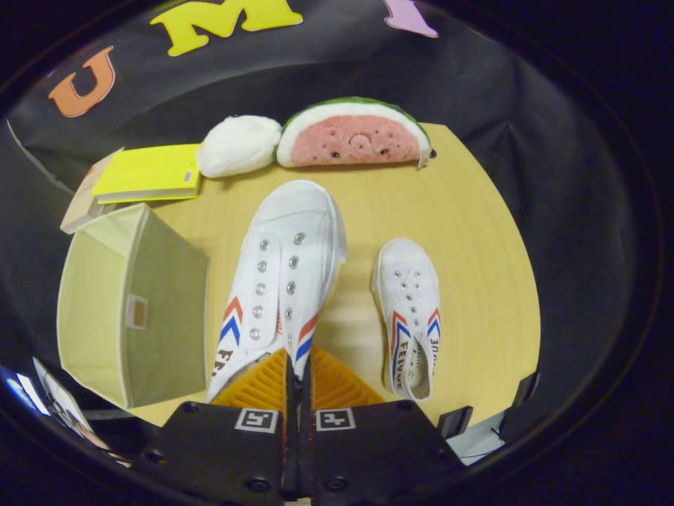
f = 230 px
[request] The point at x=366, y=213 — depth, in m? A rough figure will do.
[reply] Estimated at 0.37 m.
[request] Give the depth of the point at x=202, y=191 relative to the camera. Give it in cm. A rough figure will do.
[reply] 41 cm, roughly.
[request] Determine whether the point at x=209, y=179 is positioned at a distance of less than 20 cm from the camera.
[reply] no
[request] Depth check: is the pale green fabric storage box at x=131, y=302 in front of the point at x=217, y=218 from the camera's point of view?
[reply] yes
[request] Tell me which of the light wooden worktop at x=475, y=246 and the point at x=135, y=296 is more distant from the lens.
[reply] Farther: the light wooden worktop at x=475, y=246
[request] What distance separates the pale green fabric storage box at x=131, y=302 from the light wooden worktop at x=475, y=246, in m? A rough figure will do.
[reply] The distance is about 0.50 m.
